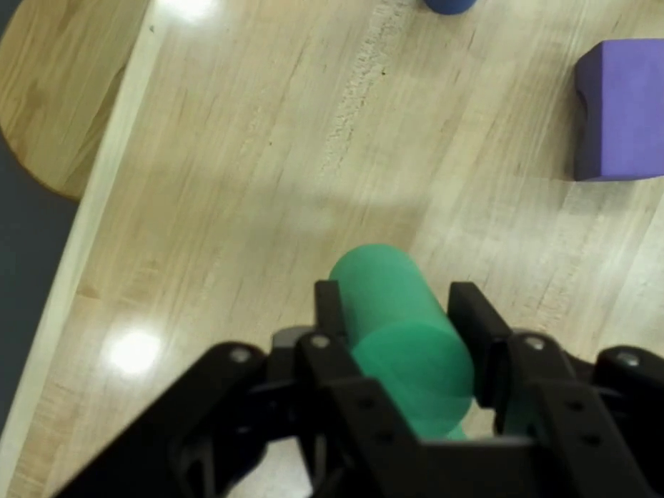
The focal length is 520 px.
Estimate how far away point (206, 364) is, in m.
0.114
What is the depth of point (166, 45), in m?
0.373
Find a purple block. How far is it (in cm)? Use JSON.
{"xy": [635, 111], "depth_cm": 29.5}
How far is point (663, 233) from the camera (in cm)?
33.2
